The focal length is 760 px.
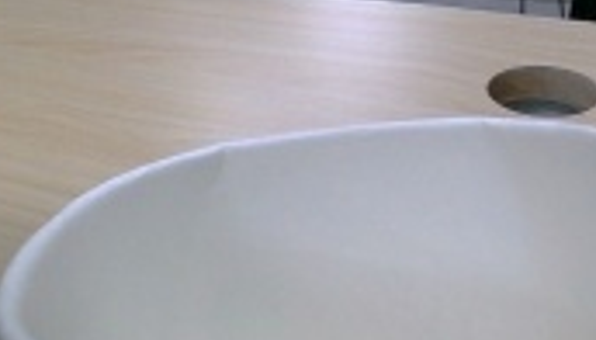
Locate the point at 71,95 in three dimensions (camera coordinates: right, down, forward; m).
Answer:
(-0.112, -0.036, 0.374)

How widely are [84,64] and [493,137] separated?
1.142 feet

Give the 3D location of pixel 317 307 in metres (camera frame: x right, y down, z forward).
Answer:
(0.002, 0.017, 0.093)

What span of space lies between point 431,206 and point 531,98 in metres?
0.292

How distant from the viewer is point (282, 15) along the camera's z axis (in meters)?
0.441

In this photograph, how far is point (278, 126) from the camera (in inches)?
13.09

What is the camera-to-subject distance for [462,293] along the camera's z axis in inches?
3.61

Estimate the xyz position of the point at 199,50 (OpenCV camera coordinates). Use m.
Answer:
(-0.053, -0.063, 0.407)

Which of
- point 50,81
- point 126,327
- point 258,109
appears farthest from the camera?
point 50,81

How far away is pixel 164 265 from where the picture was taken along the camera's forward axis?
85 millimetres

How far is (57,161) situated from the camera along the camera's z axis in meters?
0.322

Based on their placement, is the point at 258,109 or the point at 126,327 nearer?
the point at 126,327

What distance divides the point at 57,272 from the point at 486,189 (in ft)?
0.162

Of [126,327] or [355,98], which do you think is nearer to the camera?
[126,327]

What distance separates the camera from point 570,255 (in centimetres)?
8.4

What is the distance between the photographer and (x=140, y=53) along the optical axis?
0.410 m

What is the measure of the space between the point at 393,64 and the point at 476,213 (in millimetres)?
293

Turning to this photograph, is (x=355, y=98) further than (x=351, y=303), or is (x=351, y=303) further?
(x=355, y=98)

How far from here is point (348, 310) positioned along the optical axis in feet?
0.308

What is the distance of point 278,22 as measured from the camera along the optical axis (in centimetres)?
43.2

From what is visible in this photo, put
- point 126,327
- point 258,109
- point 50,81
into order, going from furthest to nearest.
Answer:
1. point 50,81
2. point 258,109
3. point 126,327

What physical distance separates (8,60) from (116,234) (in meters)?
0.370
